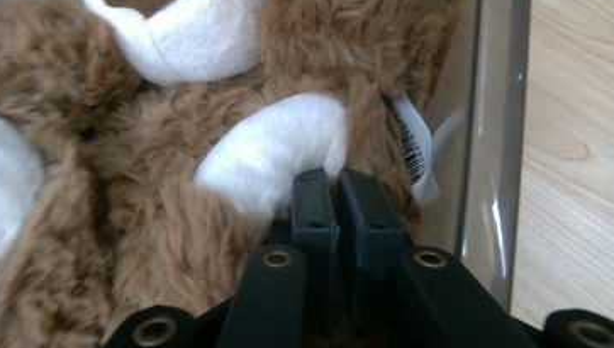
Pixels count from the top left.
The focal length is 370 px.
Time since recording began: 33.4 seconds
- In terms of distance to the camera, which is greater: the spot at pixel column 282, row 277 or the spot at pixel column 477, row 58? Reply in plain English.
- The spot at pixel column 477, row 58, it's more distant.
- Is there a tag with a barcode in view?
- Yes, there is
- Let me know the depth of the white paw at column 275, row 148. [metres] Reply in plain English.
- Approximately 0.100 m.
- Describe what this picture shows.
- A black gripper reaches into a clear container filled with fluffy brown plush that has smooth white patches, with a light wood-grain surface beside it.
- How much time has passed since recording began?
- 33.4 seconds
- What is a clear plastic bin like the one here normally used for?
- Holding or storing things
